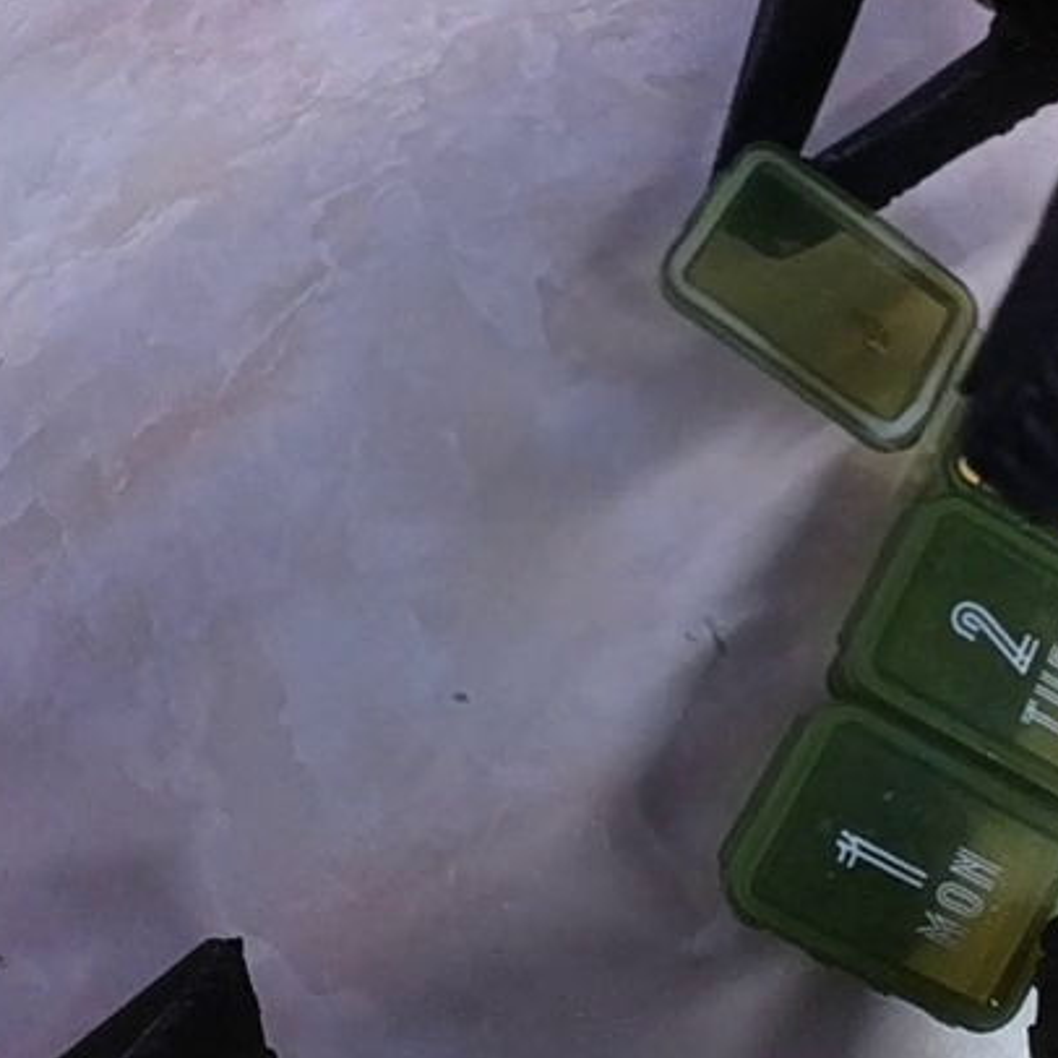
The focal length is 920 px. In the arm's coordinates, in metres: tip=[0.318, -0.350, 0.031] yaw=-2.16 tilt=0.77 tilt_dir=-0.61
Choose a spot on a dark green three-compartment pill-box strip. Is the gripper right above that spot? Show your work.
Dark green three-compartment pill-box strip: pixel (902, 843)
Spot straight below the gripper: (643, 965)
Offset right in the picture ≈ 0.029 m
Offset up in the picture ≈ 0.016 m
Picture right, in the arm's axes = (cos(yaw), sin(yaw)) = (cos(-2.16), sin(-2.16)) = (-0.556, -0.831)
Picture up, in the arm's axes = (-sin(yaw), cos(yaw)) = (0.831, -0.556)
Move = offset right × picture right + offset up × picture up = 0.029 × (-0.556, -0.831) + 0.016 × (0.831, -0.556) = (-0.003, -0.033) m
Target = tip + move = (0.318, -0.350) + (-0.003, -0.033) = (0.315, -0.383) m
Length of the move = √((-0.003)² + (-0.033)²) = 0.033 m
Lined up (within 0.02 m)? 0.033 ≥ 0.02, so no
